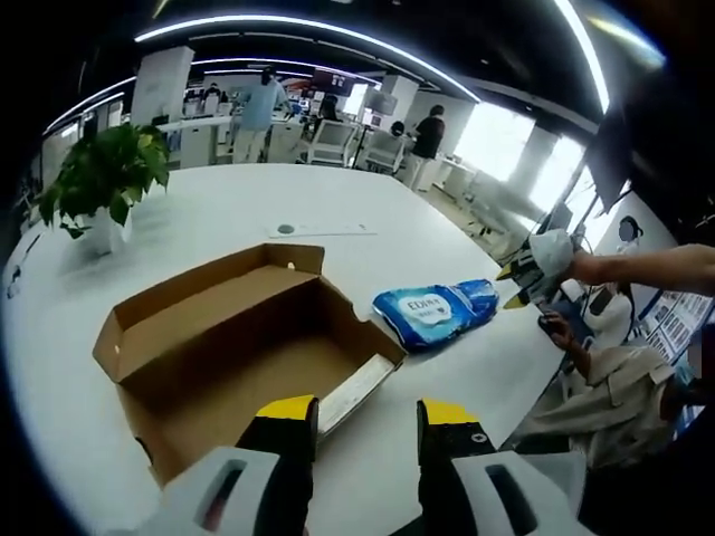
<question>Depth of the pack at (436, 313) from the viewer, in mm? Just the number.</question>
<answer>392</answer>
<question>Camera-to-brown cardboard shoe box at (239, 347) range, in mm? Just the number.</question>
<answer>254</answer>
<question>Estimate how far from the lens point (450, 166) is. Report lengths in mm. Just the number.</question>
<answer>3660</answer>
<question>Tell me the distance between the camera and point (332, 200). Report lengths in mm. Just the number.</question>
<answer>701</answer>
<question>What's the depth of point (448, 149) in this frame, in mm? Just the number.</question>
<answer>3962</answer>
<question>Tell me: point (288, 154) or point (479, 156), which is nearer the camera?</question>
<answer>point (288, 154)</answer>
